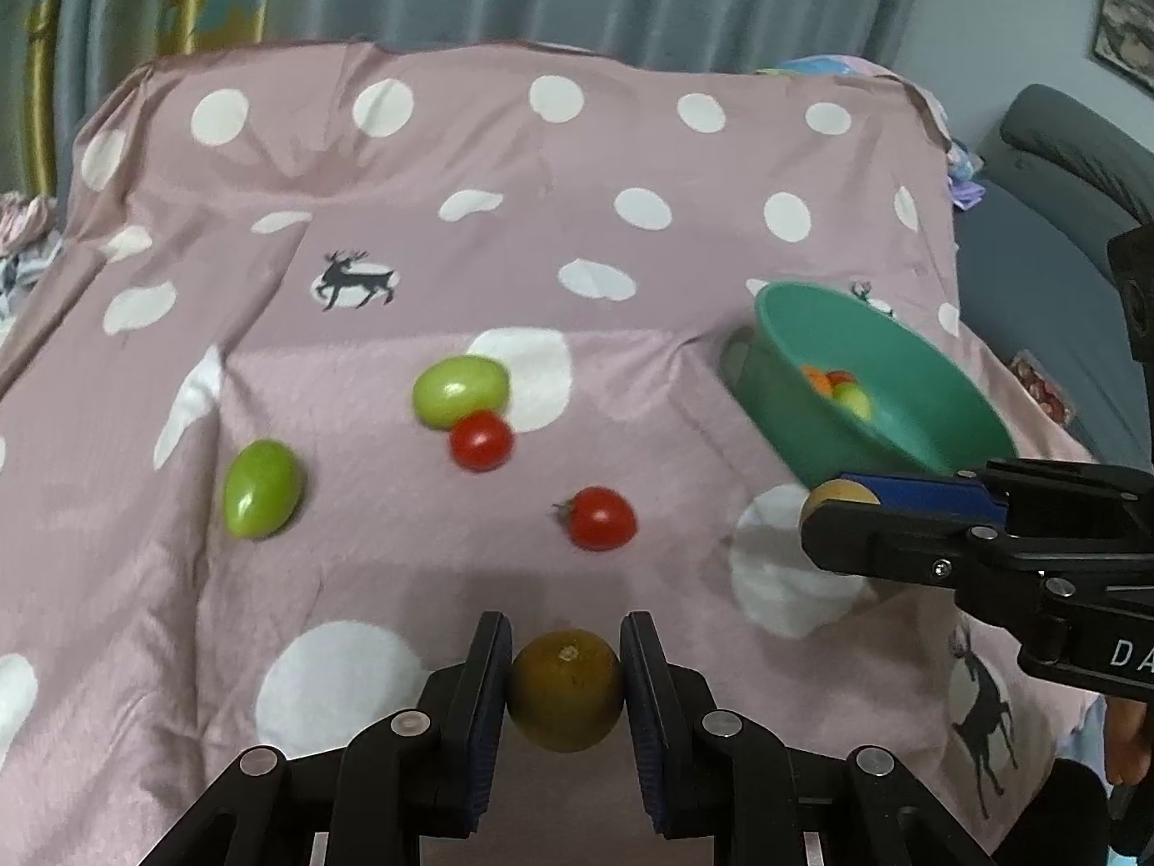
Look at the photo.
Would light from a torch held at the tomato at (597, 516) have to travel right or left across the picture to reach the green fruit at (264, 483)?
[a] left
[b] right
[a]
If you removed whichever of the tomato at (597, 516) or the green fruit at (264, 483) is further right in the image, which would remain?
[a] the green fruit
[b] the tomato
[a]
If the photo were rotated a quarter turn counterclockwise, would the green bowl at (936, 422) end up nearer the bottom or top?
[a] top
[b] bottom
[a]
